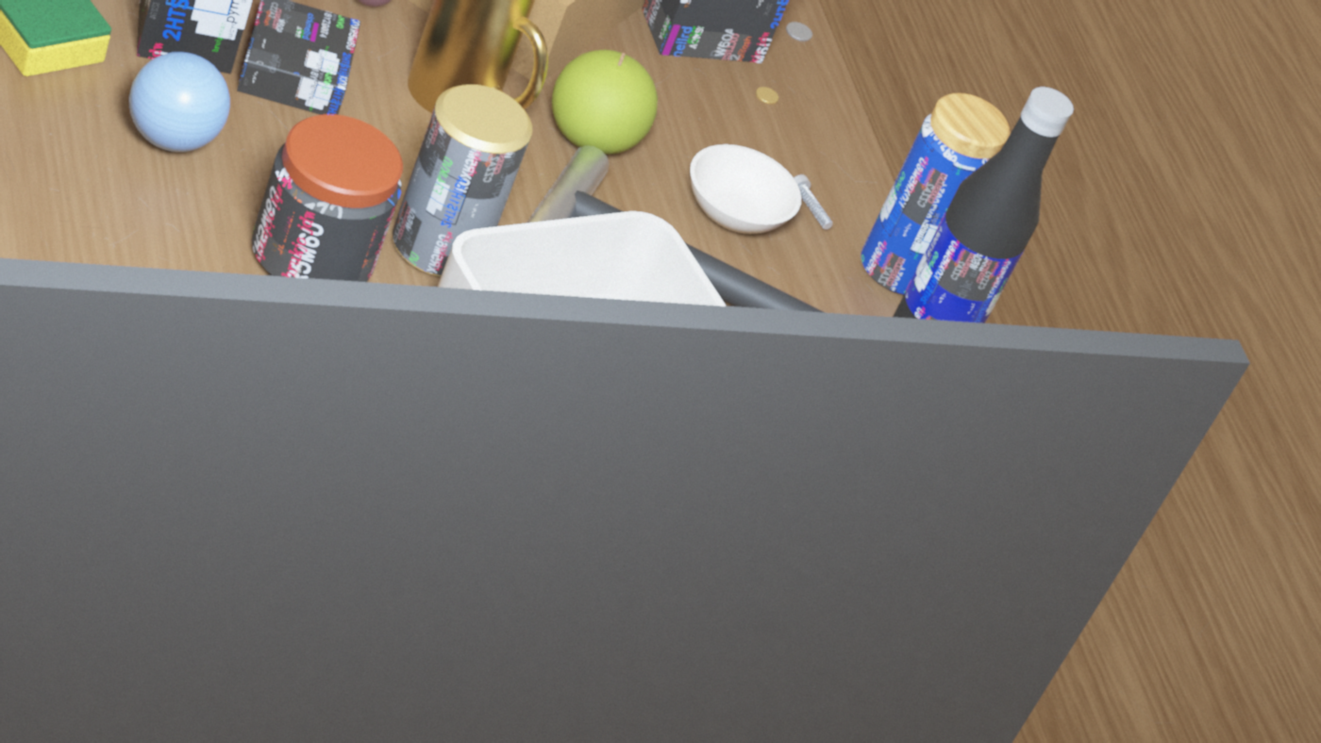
distance camera the spot at pixel (x=134, y=247)
Tell me briefly.

6.4 feet, roughly.

quick check: the mug located at (x=475, y=48) or the spot at pixel (x=1293, y=458) closer to cam? Tell me briefly.

The mug located at (x=475, y=48), I think.

What's the range from the camera to the bottle located at (x=988, y=222)? Answer in a sentence.

I'd estimate 6.6 feet.

distance camera the coin located at (x=799, y=31)
Answer in a sentence.

I'd estimate 7.7 feet.

For this image, determine the depth of the bowl located at (x=744, y=189). Answer in a sentence.

That's 7.2 feet.

Please tell me the depth of the spot at pixel (x=319, y=87) as seen from the camera. Tell me briefly.

6.8 feet from the camera.

Distance between the coin located at (x=799, y=31) and the bottle located at (x=988, y=222) please
Tell me briefly.

Just about 1.3 feet.

